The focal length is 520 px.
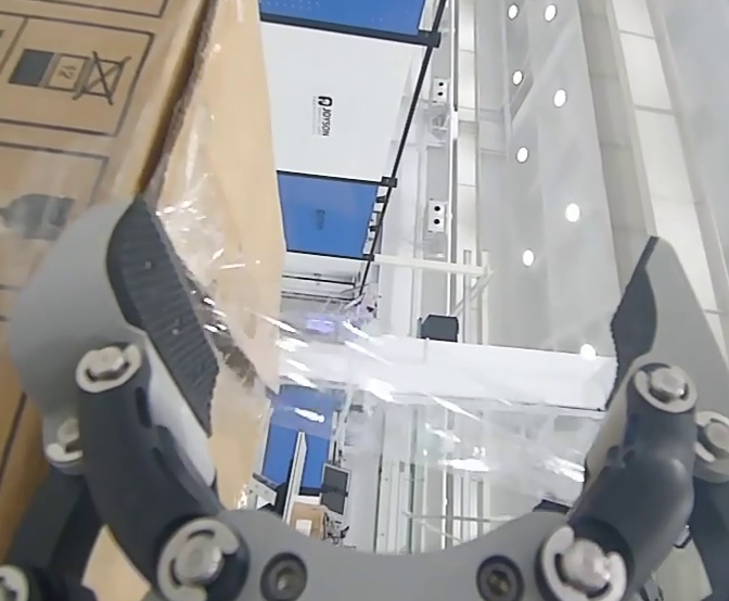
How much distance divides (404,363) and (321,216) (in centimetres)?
204.2

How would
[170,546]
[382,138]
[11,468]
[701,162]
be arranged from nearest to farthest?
[170,546] < [11,468] < [382,138] < [701,162]

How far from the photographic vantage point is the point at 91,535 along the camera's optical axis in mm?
87

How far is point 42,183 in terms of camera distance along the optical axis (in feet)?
0.365

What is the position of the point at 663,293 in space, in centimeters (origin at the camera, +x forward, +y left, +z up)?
(9.7, -5.7, 0.1)

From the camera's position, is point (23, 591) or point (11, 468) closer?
point (23, 591)

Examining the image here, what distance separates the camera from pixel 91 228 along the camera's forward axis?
9.3 cm

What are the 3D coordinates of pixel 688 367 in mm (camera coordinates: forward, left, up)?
(88, -55, -12)

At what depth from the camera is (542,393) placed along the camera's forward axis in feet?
16.821

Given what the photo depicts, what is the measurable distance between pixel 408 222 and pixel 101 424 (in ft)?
22.004

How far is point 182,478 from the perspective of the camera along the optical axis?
0.251 ft

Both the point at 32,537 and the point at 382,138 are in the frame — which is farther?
the point at 382,138

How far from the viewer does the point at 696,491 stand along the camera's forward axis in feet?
0.266

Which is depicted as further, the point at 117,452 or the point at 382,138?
the point at 382,138

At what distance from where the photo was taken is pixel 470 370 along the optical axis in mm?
5250

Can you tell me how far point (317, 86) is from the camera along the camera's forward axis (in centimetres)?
271.1

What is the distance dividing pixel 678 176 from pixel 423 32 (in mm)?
3903

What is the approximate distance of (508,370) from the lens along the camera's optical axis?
204.52 inches

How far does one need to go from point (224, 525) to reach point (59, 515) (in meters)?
0.034

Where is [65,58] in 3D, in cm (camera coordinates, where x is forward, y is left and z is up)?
(12.0, 7.4, 5.9)

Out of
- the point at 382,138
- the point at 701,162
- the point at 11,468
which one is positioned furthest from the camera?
the point at 701,162

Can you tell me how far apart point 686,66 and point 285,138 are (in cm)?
452.8

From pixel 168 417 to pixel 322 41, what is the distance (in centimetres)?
267.7
